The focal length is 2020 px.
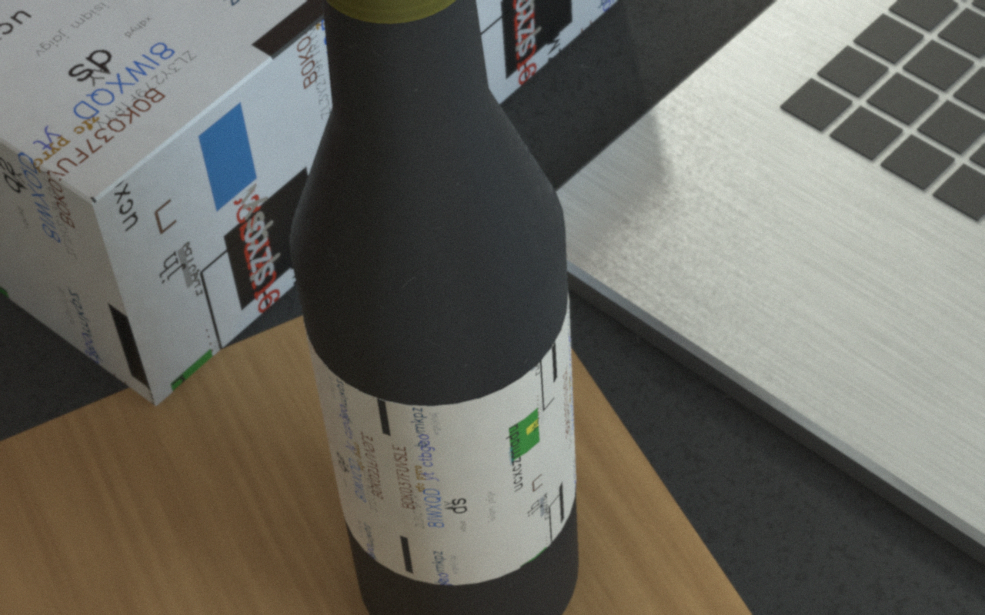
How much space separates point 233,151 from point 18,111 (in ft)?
0.190

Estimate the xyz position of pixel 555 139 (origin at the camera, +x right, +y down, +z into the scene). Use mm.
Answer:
(20, -53, 643)

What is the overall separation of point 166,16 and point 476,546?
17.8 centimetres

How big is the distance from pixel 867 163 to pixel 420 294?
24.1 centimetres

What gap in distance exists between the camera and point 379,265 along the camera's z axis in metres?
0.412

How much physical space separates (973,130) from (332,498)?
226 mm

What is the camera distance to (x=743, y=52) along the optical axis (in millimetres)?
645

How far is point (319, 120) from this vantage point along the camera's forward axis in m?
0.576

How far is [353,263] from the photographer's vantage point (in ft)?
1.359

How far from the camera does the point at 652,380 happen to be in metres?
0.581

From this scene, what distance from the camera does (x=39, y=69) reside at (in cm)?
54.6

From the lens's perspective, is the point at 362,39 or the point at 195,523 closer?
the point at 362,39

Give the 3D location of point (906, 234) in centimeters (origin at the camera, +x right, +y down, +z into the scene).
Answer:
(12.2, -2.1, 59.5)

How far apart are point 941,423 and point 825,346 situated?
0.040 meters

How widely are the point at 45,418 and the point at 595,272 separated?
6.50 inches

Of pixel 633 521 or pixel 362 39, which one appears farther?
pixel 633 521

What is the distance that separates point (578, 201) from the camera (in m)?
0.610

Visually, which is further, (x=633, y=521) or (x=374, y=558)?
(x=633, y=521)

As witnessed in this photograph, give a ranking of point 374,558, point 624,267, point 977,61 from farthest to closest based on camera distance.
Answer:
point 977,61, point 624,267, point 374,558

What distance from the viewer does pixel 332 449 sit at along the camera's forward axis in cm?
48.3

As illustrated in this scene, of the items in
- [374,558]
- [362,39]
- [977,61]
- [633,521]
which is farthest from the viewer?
[977,61]

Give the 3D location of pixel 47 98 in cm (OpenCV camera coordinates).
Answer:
(-11.9, -5.6, 53.9)

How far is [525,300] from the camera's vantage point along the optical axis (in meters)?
0.424
